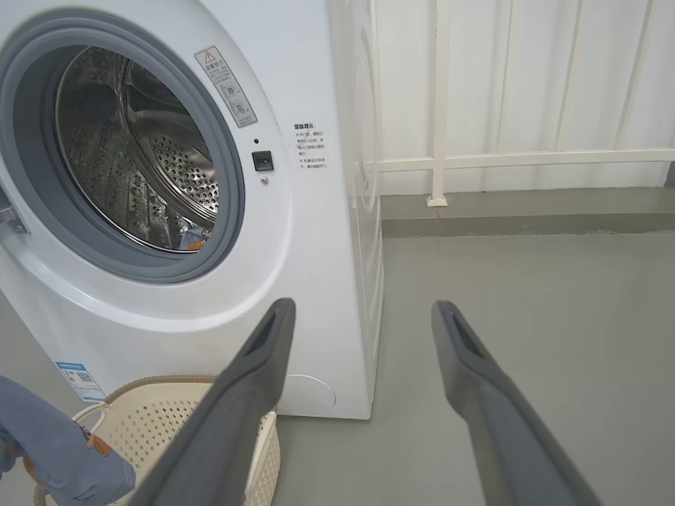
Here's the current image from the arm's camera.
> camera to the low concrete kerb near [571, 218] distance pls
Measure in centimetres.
104.8
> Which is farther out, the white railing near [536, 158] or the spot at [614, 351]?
white railing near [536, 158]
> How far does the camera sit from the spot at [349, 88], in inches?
14.9
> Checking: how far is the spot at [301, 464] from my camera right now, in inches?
20.3
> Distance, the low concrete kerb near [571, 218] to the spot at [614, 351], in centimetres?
56.4
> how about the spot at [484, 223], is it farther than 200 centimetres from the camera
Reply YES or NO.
NO
